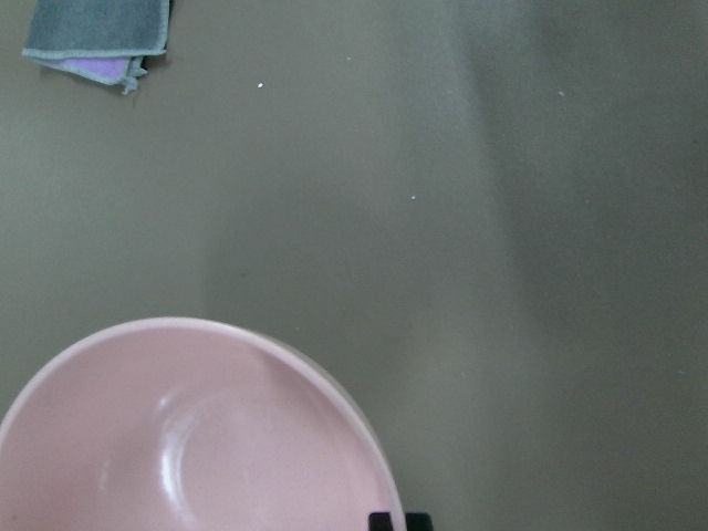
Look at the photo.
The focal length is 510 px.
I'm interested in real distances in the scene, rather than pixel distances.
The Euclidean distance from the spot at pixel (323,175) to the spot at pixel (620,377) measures 19.2 centimeters.
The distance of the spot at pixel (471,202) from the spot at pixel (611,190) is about 6.7 centimeters.
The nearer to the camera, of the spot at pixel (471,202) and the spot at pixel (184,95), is the spot at pixel (471,202).
